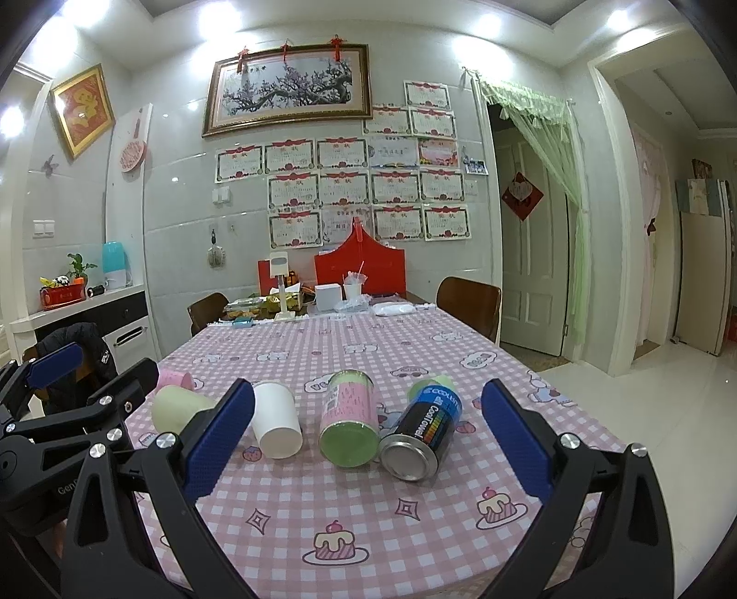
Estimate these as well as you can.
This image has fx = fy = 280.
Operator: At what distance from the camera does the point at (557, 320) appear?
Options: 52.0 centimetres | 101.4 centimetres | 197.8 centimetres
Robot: 197.8 centimetres
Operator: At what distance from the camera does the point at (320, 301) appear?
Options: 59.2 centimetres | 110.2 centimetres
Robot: 110.2 centimetres
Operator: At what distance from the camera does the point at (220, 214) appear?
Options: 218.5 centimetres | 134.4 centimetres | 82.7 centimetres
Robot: 134.4 centimetres
